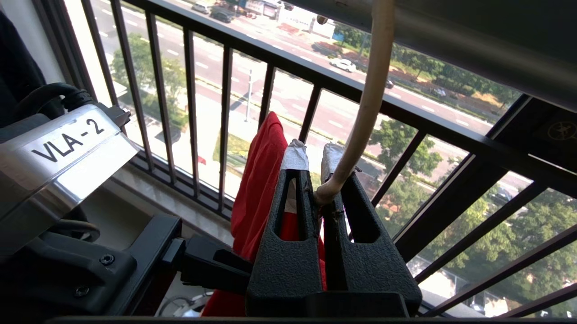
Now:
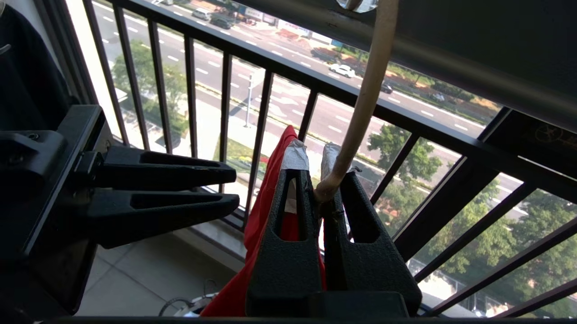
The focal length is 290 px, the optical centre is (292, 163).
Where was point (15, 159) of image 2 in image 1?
moved
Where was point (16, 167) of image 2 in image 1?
moved
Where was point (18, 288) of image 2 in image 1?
on the gripper
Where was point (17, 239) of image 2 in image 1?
on the gripper
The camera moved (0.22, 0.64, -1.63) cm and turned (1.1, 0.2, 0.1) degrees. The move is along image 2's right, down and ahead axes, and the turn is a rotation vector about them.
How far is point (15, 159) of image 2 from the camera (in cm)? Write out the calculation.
Same point in image 1: it moved, so can't triangulate
Estimated depth ~ 12.4 cm
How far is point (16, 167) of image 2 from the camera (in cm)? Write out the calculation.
Same point in image 1: it moved, so can't triangulate
Estimated depth ~ 12.0 cm
